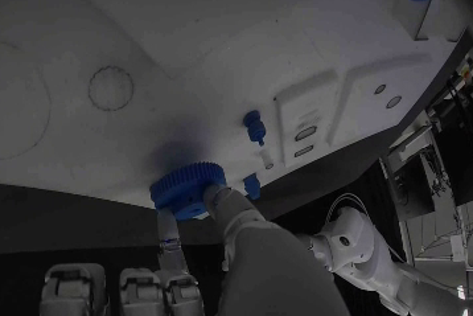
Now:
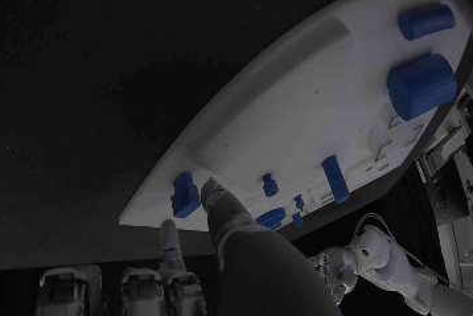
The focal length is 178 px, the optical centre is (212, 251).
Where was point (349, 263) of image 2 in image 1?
[321, 257]
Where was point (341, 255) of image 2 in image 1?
[311, 246]
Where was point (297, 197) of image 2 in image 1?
[251, 115]
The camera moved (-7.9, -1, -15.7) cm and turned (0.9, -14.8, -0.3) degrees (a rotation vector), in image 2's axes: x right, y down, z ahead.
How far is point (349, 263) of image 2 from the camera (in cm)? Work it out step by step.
In image 1: (321, 257)
Lens distortion: too large to triangulate
Estimated depth ≈ 39.5 cm
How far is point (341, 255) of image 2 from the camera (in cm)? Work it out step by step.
In image 1: (311, 246)
Lens distortion: too large to triangulate
Estimated depth ≈ 40.3 cm
